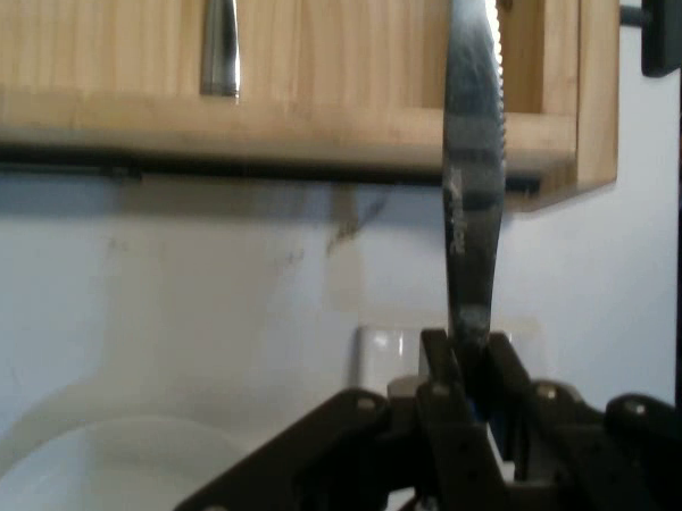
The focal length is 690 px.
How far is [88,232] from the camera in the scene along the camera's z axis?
36.7cm

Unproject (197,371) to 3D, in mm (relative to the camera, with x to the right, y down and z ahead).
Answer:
(-76, 62, 365)

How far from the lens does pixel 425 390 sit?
0.458 feet

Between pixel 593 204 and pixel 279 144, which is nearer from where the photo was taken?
pixel 279 144

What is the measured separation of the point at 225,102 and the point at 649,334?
0.883 feet

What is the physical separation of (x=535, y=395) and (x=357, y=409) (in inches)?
1.44

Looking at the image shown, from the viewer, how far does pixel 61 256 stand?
1.198 feet

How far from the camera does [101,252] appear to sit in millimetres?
367

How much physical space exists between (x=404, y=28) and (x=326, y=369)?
0.619 feet

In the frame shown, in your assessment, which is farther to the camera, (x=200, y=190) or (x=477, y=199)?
(x=200, y=190)

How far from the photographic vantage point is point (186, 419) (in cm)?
36.2

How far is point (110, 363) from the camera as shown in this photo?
0.362 meters

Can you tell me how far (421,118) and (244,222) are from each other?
136 mm

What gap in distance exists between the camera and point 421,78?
371 mm

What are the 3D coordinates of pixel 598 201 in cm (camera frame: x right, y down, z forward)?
(14.6, -3.1, 39.3)

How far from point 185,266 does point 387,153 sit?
141 millimetres

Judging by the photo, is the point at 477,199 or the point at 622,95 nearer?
the point at 477,199

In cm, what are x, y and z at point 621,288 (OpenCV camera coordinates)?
(15.7, 1.9, 38.9)

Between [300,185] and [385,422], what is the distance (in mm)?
256

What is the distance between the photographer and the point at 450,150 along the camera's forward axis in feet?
0.521

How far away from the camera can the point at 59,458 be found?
0.338 m

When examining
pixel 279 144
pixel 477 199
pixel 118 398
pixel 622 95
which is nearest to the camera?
pixel 477 199

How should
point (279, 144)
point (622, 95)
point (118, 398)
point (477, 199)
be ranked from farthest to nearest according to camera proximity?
point (622, 95)
point (118, 398)
point (279, 144)
point (477, 199)
